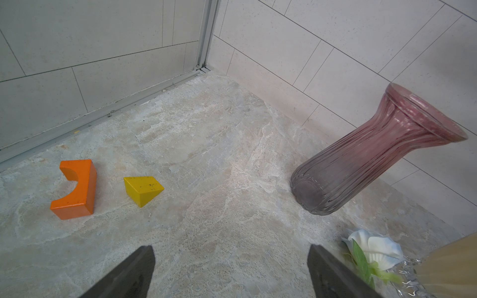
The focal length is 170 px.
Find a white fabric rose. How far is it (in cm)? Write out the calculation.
Location: (381, 250)
Edges: (367, 259), (381, 236)
Span in the image = √((381 − 367)² + (259 − 236)²) = 27 px
Physical span ≈ 4.4 cm
Distance from the camera = focal length × physical span ÷ span in the image = 170 × 4.4 ÷ 27 = 27.7 cm
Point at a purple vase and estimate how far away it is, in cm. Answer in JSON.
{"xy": [408, 125], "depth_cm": 19.3}
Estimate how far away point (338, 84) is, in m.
0.441
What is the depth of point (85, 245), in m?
0.184
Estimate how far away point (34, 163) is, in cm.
21.4
